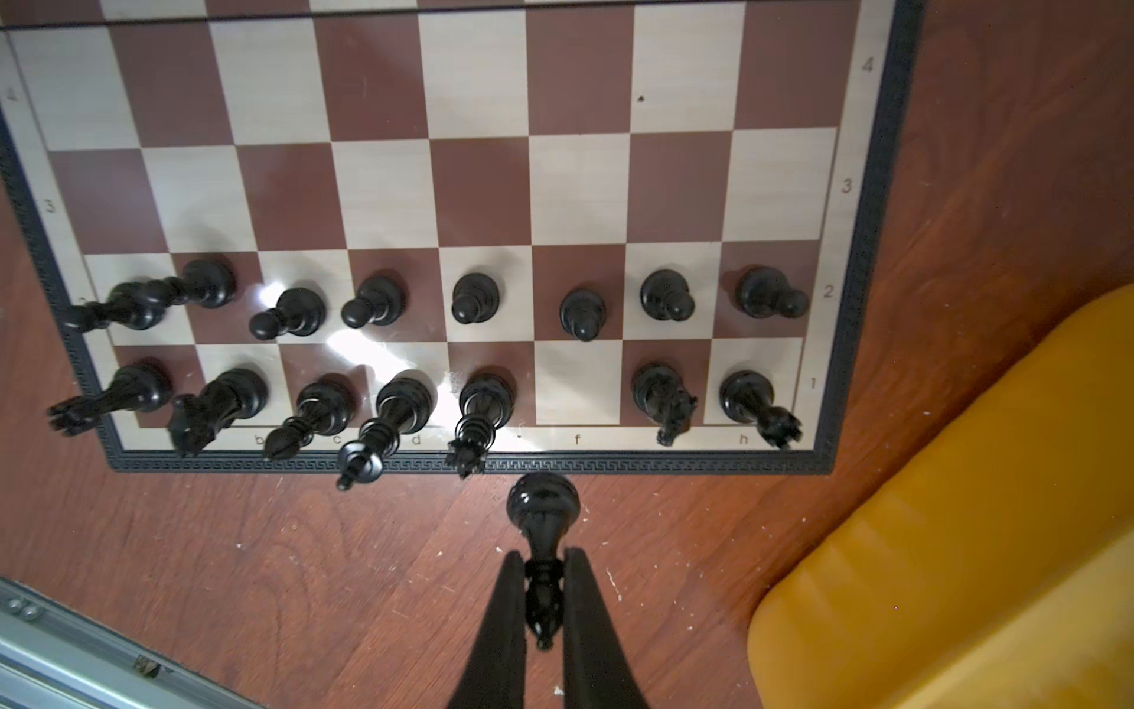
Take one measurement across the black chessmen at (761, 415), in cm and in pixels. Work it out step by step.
Real span ≈ 2.8 cm
Opposite edges: (731, 375), (785, 448)
Apparent span = √((785 − 731)² + (448 − 375)²) = 91 px
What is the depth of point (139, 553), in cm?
19.2
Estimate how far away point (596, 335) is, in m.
0.133
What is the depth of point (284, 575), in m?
0.193
